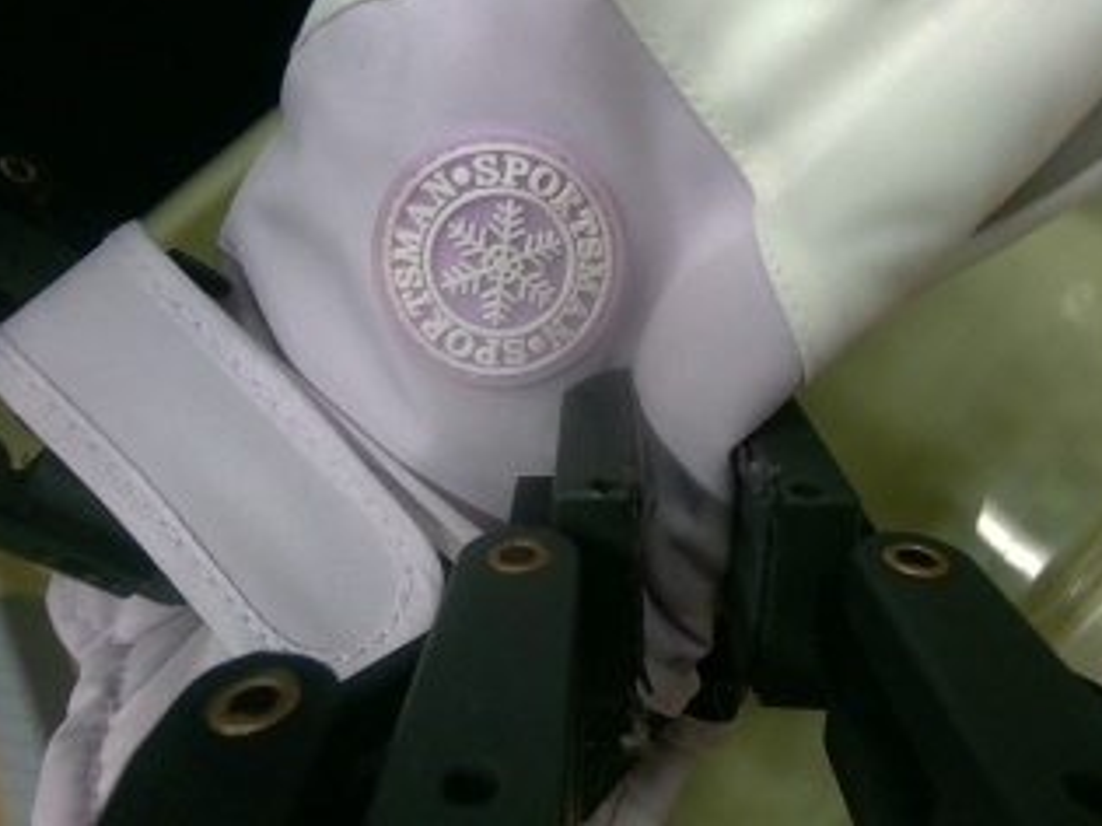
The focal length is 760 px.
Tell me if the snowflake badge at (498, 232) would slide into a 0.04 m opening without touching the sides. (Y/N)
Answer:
Y
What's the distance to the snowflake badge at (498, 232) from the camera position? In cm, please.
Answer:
around 9.1 cm
